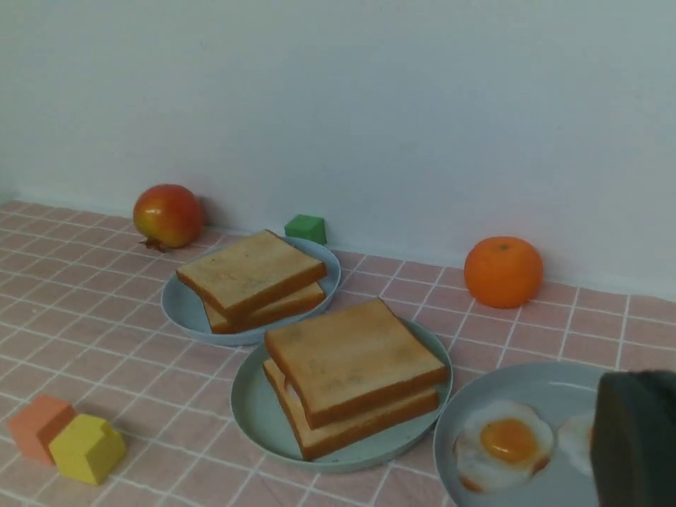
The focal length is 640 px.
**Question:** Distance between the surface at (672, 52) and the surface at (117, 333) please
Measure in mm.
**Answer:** 571

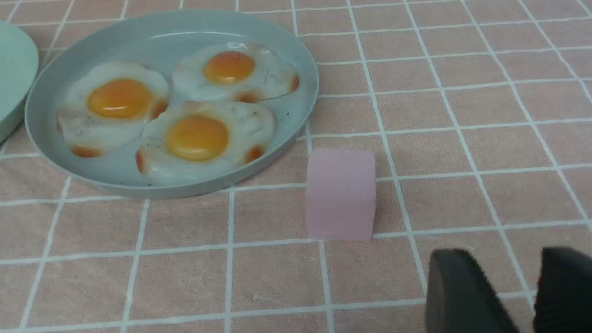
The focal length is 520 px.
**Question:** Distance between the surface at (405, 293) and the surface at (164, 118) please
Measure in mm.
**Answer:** 185

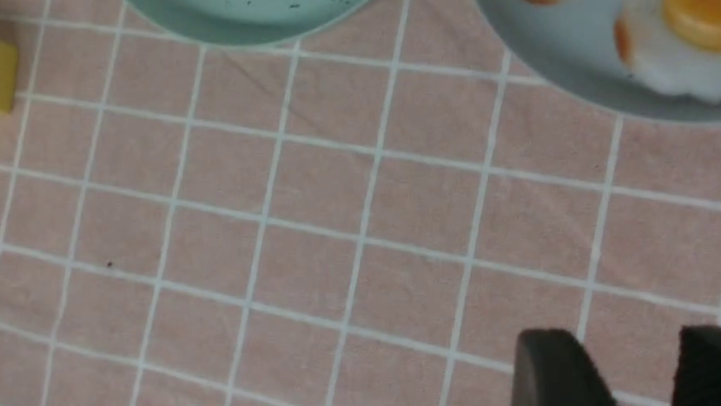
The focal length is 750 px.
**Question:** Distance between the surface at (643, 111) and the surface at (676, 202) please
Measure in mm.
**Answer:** 39

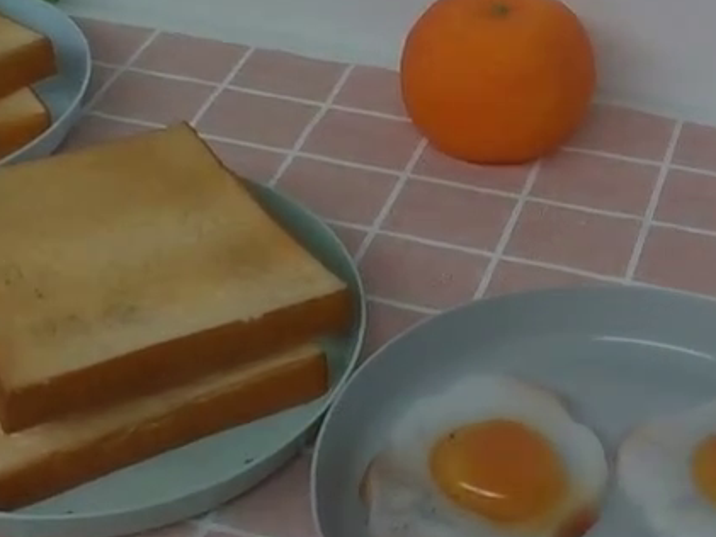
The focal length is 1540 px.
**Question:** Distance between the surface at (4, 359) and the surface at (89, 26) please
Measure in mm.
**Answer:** 295

